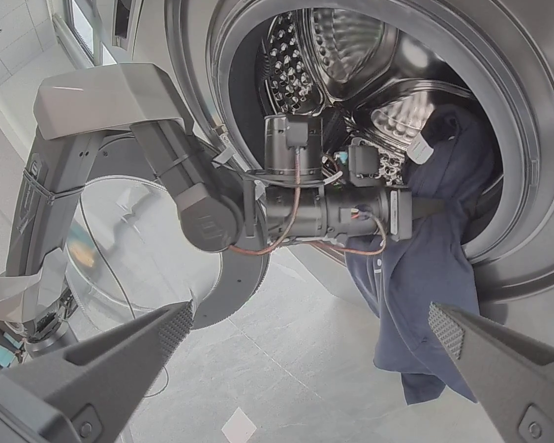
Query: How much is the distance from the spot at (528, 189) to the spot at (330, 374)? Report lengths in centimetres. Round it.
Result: 58
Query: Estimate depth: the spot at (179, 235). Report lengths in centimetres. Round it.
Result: 41
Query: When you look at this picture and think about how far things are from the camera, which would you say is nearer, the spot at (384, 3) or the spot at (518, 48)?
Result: spot at (518, 48)
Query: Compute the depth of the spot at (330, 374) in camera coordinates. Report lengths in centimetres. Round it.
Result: 55
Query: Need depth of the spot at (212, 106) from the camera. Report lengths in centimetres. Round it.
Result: 31
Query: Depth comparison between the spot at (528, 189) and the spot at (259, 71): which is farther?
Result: spot at (259, 71)
